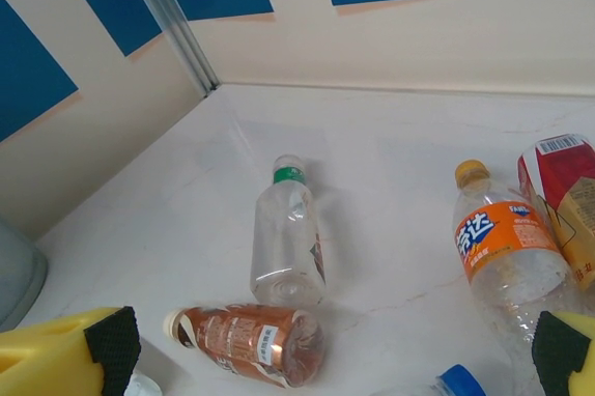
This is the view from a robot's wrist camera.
If someone blew on the red-labelled bottle seen at [581, 204] from the side facing the middle of the photo, which way would it drift in the image, right or left? right
If the arm carries something sideways from the green-capped bottle seen at [284, 241] to the red-labelled bottle seen at [581, 204], which direction does it move across the picture, right or left? right
Is the gripper's horizontal pixel coordinate smaller or larger than the brown bottle seen at [249, 342]'s, when x is measured from the right edge of the camera image? smaller
If the photo were rotated 180 degrees, which side of the orange-labelled bottle seen at [508, 246] would the green-capped bottle seen at [284, 241] be on, right or left? right
Which way in the image would the brown bottle seen at [249, 342] need to slide to cover the orange-labelled bottle seen at [508, 246], left or right? right
If you crop this photo a little at a time from the top edge, which of the brown bottle seen at [249, 342] or the orange-labelled bottle seen at [508, 246] gets cut off first? the orange-labelled bottle
